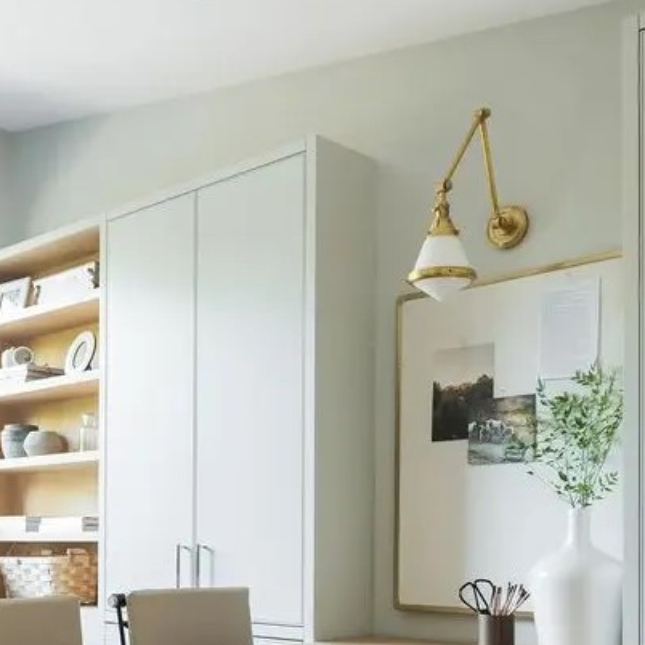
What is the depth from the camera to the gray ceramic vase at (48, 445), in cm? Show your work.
Edges: (23, 445), (66, 440)
True size across the view ≈ 17.8 cm
Size in pixels = √((66 − 23)² + (445 − 440)²) = 43 px
Focal length ≈ 1090 px
Distance from the camera = focal length × true size ÷ size in pixels = 1090 × 17.8 ÷ 43 = 451.2 cm
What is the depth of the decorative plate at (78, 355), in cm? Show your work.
Edges: (85, 330), (76, 374)
True size across the view ≈ 18.0 cm
Size in pixels = √((85 − 76)² + (374 − 330)²) = 45 px
Distance from the camera = focal length × true size ÷ size in pixels = 1090 × 18.0 ÷ 45 = 436.0 cm
